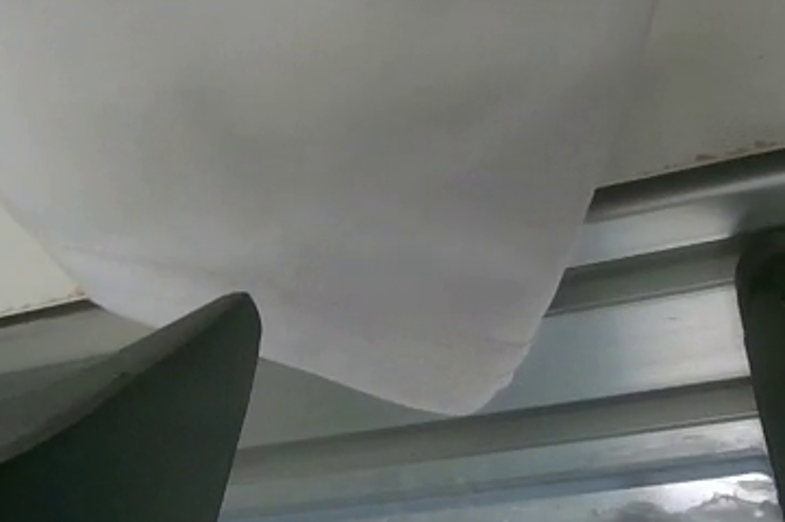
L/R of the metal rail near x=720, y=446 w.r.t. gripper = right
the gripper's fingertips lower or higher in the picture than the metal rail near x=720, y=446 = higher
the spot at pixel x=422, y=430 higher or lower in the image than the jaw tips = lower
